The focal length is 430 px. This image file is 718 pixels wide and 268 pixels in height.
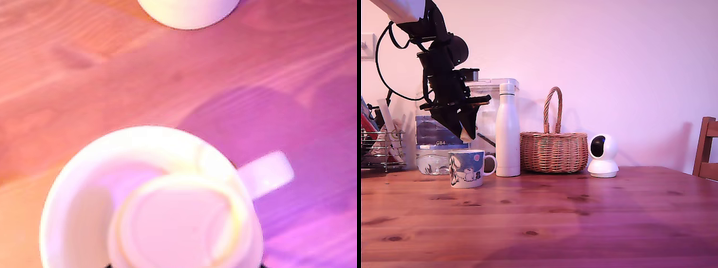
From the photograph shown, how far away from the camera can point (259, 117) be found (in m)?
0.251

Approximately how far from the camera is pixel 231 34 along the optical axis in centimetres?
26.1

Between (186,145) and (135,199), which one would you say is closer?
(135,199)

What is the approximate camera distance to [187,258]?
0.286ft

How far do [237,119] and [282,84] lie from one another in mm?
34

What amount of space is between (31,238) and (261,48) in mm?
170

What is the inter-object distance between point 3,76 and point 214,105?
0.124 meters

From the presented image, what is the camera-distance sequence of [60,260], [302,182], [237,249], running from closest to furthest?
1. [237,249]
2. [60,260]
3. [302,182]

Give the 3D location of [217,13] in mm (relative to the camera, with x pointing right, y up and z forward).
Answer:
(22, 68, 250)

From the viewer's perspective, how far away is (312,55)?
26.0 centimetres

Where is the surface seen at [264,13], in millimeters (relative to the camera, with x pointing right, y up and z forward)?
(51, 71, 264)

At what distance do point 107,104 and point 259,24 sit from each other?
0.101 metres

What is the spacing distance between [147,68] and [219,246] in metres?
0.179

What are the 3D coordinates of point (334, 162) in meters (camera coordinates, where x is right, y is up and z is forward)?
(0.088, -0.017, 0.246)

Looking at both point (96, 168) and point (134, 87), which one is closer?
point (96, 168)

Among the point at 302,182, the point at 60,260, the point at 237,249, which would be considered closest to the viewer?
the point at 237,249

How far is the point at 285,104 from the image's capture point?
0.829 feet

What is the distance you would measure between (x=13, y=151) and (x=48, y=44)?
66 mm

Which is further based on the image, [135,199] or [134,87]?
[134,87]

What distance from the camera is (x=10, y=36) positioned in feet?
0.839

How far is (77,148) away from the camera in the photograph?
0.799ft

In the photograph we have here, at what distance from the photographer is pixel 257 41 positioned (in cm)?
26.0

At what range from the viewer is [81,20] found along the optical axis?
25.9 cm
